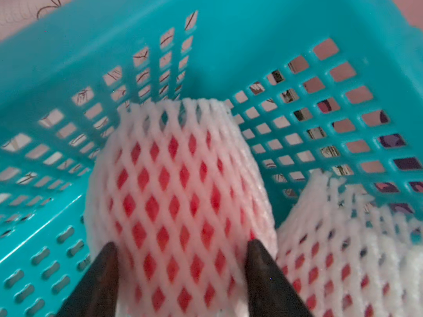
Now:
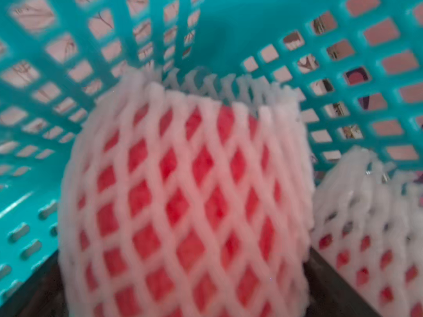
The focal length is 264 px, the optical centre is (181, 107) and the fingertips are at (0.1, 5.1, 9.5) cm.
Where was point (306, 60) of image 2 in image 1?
[267, 102]
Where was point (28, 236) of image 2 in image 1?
[48, 259]
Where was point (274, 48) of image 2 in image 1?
[244, 93]
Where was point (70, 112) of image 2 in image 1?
[82, 145]
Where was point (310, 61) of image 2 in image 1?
[270, 103]
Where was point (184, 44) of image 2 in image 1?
[176, 82]
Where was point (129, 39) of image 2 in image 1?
[133, 84]
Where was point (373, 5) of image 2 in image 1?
[305, 67]
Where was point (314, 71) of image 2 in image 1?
[274, 110]
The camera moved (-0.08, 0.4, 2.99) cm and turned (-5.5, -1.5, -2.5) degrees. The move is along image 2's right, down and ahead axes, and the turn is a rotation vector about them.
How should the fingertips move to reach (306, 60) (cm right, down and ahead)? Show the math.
In image 1: (267, 102)
Lens distortion: small
Corrected for the turn = (267, 102) rotated by (5.5, 1.5, 2.5) degrees = (276, 80)
Disparity in x = 276 - 306 = -30 px
Pixels from centre = 276 - 181 = 95 px
Depth = (focal length × move right - pixels from centre × move ahead) / disparity = (264 × (-0.08) - 95 × 2.99) / (-30) = (-21.12 - 284.05) / (-30) = -305.17 / (-30) = 10.2 cm
Right of the camera = (x - centre x) × depth / focal length = (306 - 181) × 10.2 / 264 = 4.8 cm
Down from the camera = (y - centre y) × depth / focal length = (60 - 107) × 10.2 / 264 = -1.8 cm
From the fingertips = (right, down, depth) - fingertips = (4.8, -1.8, 10.2) - (0.1, 5.1, 9.5) = (4.7, -6.9, 0.7) cm
Between the fingers? no
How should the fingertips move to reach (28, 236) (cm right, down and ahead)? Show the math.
In image 1: (48, 259)
Lens distortion: small
Corrected for the turn = (48, 259) rotated by (5.5, 1.5, 2.5) degrees = (57, 220)
Disparity in x = 57 - 28 = 29 px
Pixels from centre = 57 - 181 = -124 px
Depth = (focal length × move right - pixels from centre × move ahead) / disparity = (264 × (-0.08) - (-124) × 2.99) / 29 = (-21.12 - (-370.76)) / 29 = 349.64 / 29 = 12.1 cm
Right of the camera ≈ -7.0 cm
Down from the camera ≈ 5.5 cm
From the fingertips = (right, down, depth) - fingertips = (-7.0, 5.5, 12.1) - (0.1, 5.1, 9.5) = (-7.1, 0.4, 2.6) cm
Between the fingers? no
